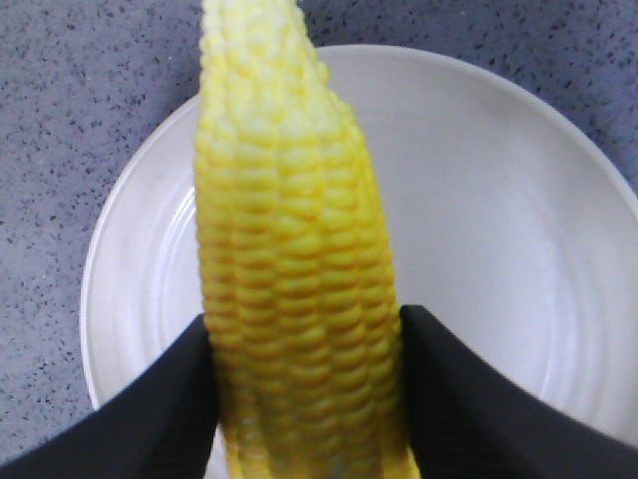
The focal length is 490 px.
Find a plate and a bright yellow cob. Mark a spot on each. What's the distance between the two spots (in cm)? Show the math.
Plate: pixel (512, 215), depth ≈ 16.0 cm
Bright yellow cob: pixel (295, 258), depth ≈ 9.5 cm
Gap in the image plane ≈ 6.9 cm
Depth gap = 16.0 - 9.5 = 6.5 cm
Straight-line distance = √(gap in the image plane² + depth gap²) = √(6.9² + 6.5²) = 9.5 cm
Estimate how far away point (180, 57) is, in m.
0.19
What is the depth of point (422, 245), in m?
0.16
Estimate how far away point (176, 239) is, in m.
0.19
